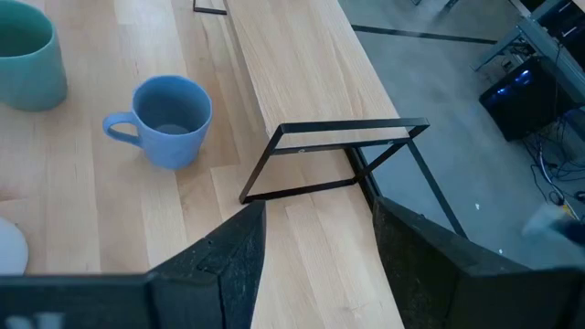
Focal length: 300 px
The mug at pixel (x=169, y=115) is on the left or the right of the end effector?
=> Left
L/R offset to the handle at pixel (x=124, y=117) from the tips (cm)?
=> Left: 19.2cm
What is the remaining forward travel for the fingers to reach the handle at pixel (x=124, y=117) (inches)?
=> ~8.8in
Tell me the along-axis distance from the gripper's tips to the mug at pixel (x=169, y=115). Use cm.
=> ~30.6cm
